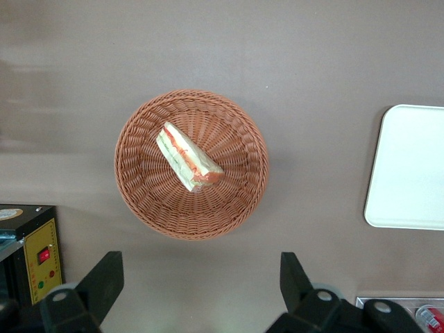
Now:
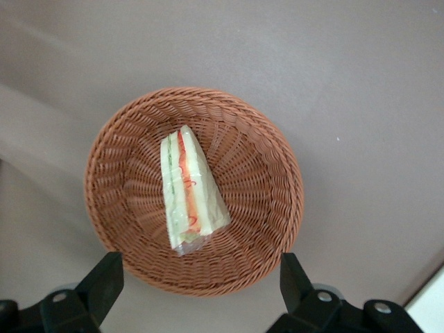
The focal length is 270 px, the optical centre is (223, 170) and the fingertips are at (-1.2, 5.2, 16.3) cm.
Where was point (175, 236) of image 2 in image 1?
[188, 183]
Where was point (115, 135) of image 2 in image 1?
[125, 149]
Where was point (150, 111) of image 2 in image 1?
[141, 123]
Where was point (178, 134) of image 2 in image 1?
[164, 129]
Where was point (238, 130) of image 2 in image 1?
[201, 110]
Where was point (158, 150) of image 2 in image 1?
[156, 147]
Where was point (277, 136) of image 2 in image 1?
[223, 100]
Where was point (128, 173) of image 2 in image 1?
[144, 173]
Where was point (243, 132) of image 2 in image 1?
[204, 110]
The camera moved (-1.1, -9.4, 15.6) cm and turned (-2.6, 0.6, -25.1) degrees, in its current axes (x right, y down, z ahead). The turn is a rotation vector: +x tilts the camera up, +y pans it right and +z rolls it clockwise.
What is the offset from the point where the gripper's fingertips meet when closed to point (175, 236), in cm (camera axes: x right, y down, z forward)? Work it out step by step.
Match in image 1: (188, 183)
Lens distortion: small
Corrected for the turn = (188, 183) rotated by (2.6, -0.6, 25.1) degrees = (186, 154)
Disparity in y = 154 - 236 = -82 px
Pixels from centre = 154 - 170 = -16 px
Depth = (focal length · move down - pixels from centre · move ahead) / disparity = (270 · (-9.4) - (-16) · 15.6) / (-82) = (-2538 - (-249.6)) / (-82) = -2288.4 / (-82) = 27.9 cm
Right of the camera = (x - centre x) · depth / focal length = (175 - 223) · 27.9 / 270 = -5.0 cm
Down from the camera = (y - centre y) · depth / focal length = (236 - 170) · 27.9 / 270 = 6.8 cm
Offset = (right, down, depth) - fingertips = (-5.0, 6.8, 27.9) - (-1.2, 5.2, 16.3) = (-3.8, 1.6, 11.6) cm
Between the fingers? no
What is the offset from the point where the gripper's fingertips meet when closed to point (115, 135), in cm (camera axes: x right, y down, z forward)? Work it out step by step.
Match in image 1: (125, 149)
Lens distortion: small
Corrected for the turn = (125, 149) rotated by (2.6, -0.6, 25.1) degrees = (142, 96)
Disparity in y = 96 - 135 = -39 px
Pixels from centre = 96 - 170 = -74 px
Depth = (focal length · move down - pixels from centre · move ahead) / disparity = (270 · (-9.4) - (-74) · 15.6) / (-39) = (-2538 - (-1154.4)) / (-39) = -1383.6 / (-39) = 35.5 cm
Right of the camera ≈ -14.4 cm
Down from the camera ≈ -4.6 cm
Offset = (right, down, depth) - fingertips = (-14.4, -4.6, 35.5) - (-1.2, 5.2, 16.3) = (-13.2, -9.8, 19.2) cm
Between the fingers? no
